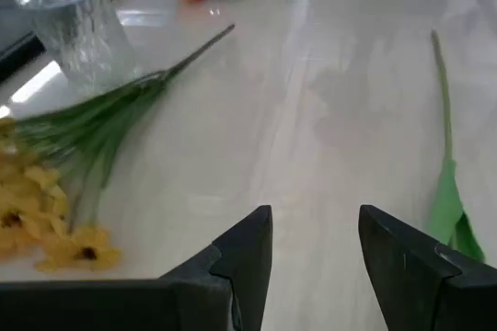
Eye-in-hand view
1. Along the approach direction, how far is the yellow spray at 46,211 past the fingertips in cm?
5.6
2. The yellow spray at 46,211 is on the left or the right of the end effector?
left
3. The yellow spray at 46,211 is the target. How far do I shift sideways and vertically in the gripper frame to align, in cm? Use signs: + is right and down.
-15.1, 2.7
